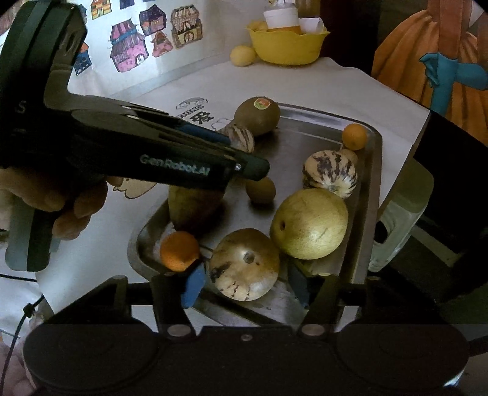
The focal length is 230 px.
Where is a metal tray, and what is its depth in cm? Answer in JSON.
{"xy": [372, 171], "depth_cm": 22.0}
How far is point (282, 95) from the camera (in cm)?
36.9
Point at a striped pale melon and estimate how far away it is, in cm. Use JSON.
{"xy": [244, 265], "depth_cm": 14.2}
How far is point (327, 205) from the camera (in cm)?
15.2
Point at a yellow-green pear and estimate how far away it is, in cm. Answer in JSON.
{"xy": [310, 224], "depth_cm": 14.7}
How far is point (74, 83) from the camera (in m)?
0.290
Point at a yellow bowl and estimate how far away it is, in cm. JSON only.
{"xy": [287, 46], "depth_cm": 39.9}
